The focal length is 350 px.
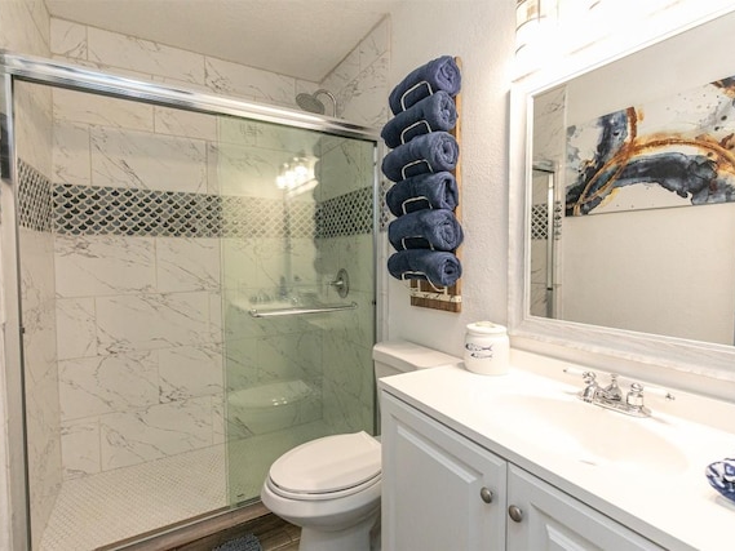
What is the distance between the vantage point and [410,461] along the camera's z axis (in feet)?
3.07

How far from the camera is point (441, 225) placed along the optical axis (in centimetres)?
128

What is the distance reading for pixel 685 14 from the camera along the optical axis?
2.70 feet

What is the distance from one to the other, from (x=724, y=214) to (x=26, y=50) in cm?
229

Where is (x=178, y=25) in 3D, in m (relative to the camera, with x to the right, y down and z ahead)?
(-0.98, -1.30, 1.80)

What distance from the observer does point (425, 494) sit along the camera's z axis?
2.89 feet

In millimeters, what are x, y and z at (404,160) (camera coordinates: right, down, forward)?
(141, -440, 1360)

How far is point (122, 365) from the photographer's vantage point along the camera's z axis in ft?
6.47

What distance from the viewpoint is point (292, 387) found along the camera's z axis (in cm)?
197

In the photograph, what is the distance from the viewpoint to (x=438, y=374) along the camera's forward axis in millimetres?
1114

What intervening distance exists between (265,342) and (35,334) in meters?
0.95

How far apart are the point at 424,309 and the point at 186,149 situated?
1700mm

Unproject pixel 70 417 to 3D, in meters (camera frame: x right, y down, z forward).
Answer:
(-1.60, 0.76, 1.84)

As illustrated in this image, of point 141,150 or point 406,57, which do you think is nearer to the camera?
point 406,57

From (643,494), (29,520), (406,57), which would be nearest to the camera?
(643,494)

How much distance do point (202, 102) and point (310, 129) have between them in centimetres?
49

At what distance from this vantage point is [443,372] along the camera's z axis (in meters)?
1.14

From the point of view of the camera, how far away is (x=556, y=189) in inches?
42.9

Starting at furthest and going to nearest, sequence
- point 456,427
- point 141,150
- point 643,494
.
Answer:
point 141,150 > point 456,427 > point 643,494

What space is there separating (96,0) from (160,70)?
1.33 ft

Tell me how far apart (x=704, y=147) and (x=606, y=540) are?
82cm

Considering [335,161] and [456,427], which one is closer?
[456,427]

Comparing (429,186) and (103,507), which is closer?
(429,186)
